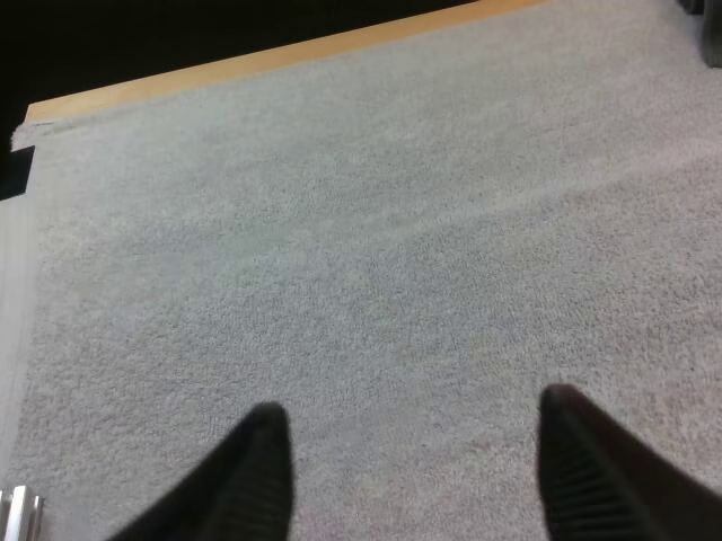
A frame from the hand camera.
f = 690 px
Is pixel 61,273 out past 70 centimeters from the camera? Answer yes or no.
No.
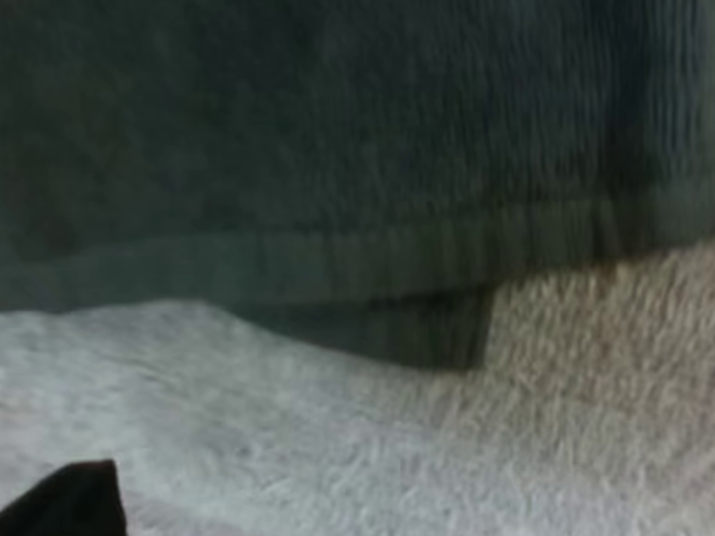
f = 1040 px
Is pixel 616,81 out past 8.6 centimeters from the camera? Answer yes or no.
Yes.
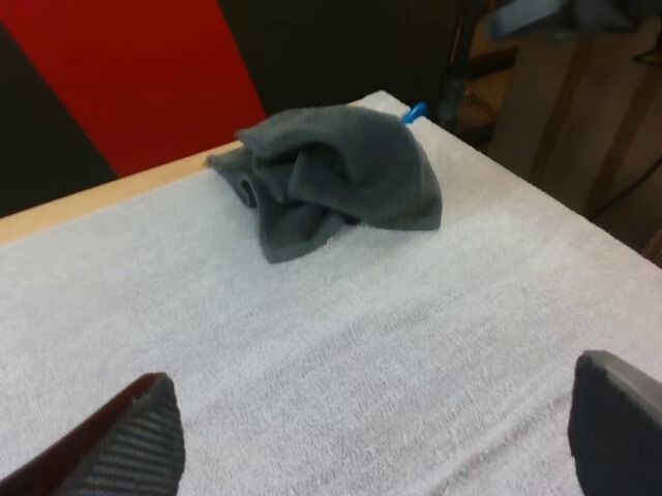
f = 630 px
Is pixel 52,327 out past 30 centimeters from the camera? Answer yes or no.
Yes.
